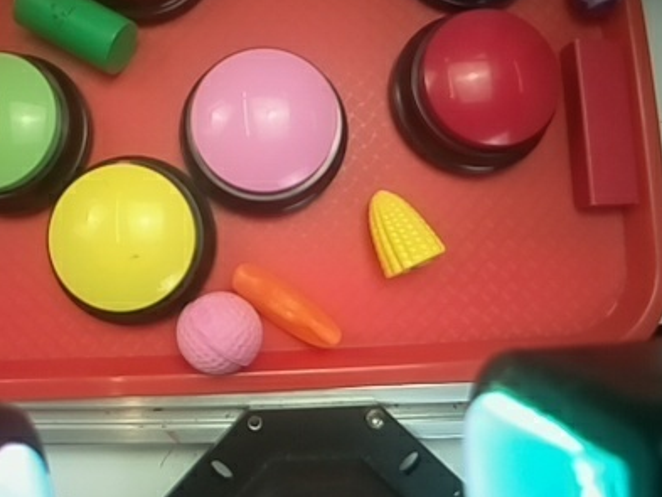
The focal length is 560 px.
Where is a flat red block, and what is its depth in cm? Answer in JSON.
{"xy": [603, 125], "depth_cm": 28.4}
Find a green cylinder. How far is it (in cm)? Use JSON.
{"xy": [74, 22], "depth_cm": 27.6}
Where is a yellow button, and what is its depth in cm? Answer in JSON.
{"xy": [127, 236], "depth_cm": 25.3}
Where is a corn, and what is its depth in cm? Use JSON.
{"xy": [405, 233], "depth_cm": 27.6}
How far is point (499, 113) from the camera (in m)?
0.268
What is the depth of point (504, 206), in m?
0.293
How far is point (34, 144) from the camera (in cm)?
25.9
